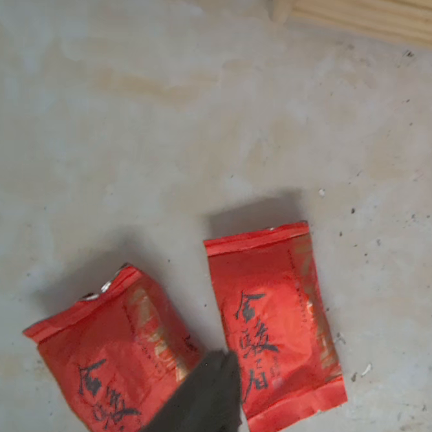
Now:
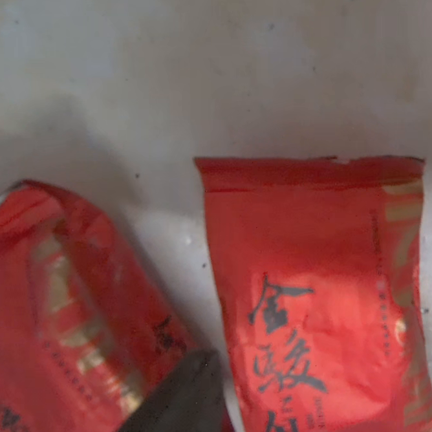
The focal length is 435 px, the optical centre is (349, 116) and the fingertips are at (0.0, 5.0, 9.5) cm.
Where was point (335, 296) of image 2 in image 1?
[277, 297]
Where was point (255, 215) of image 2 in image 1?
[233, 263]
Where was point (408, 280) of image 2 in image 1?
[311, 284]
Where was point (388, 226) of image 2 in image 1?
[297, 256]
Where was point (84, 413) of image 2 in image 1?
[157, 381]
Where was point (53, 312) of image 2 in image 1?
[142, 324]
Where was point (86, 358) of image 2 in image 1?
[159, 347]
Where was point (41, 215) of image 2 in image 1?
[133, 279]
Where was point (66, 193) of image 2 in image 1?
[140, 269]
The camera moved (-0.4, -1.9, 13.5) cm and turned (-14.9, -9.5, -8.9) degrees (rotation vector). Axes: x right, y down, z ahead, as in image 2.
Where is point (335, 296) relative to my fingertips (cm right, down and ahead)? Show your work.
In image 1: (277, 297)
Lens distortion: small, but non-square pixels can throw off triangulation
Estimated depth ≈ 10.5 cm
Right of the camera ≈ -0.4 cm
Down from the camera ≈ 4.1 cm
From the fingertips = (right, down, depth) − fingertips = (-0.4, 4.1, 10.5) − (0.0, 5.0, 9.5) = (-0.4, -0.9, 1.0) cm
Between the fingers? maybe
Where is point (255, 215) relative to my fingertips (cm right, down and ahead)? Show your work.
In image 1: (233, 263)
Lens distortion: small, but non-square pixels can throw off triangulation
Estimated depth ≈ 10.4 cm
Right of the camera ≈ -2.3 cm
Down from the camera ≈ 2.2 cm
From the fingertips = (right, down, depth) − fingertips = (-2.3, 2.2, 10.4) − (0.0, 5.0, 9.5) = (-2.3, -2.8, 0.9) cm
Between the fingers? no
